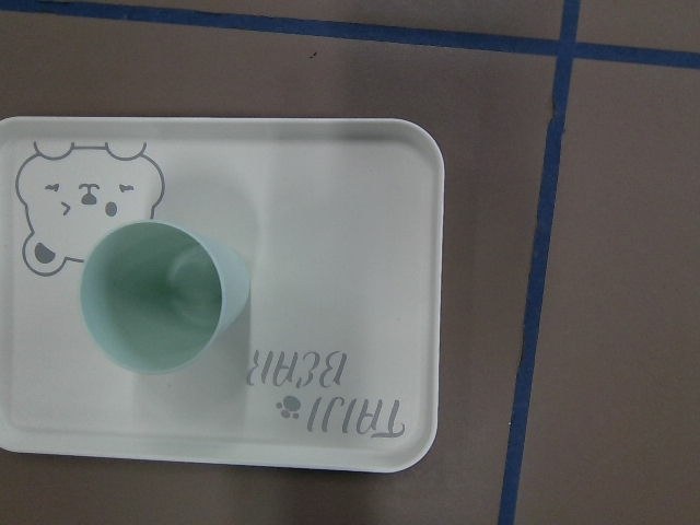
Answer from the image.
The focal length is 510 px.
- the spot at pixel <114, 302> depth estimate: 27.7 centimetres
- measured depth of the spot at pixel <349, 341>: 32.7 centimetres
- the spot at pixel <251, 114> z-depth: 32.9 centimetres
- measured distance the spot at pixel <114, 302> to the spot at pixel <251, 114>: 14.5 centimetres
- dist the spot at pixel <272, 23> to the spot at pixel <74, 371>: 26.5 centimetres
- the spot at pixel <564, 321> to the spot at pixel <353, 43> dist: 22.2 centimetres
